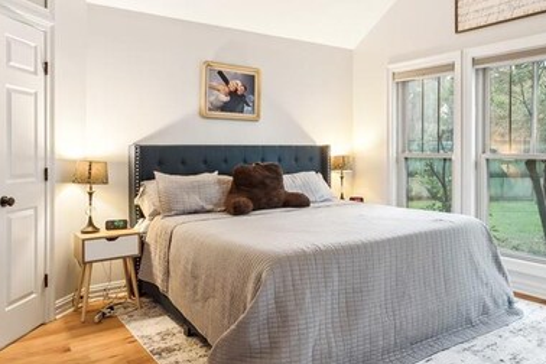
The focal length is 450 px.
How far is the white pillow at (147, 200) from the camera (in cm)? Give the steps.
Edges: (145, 180), (150, 220)
Actual span ≈ 33.8 cm
Apparent span = √((150 - 145)² + (220 - 180)²) = 40 px
Distance = focal length × actual span / apparent span = 450 × 33.8 / 40 = 380.2 cm
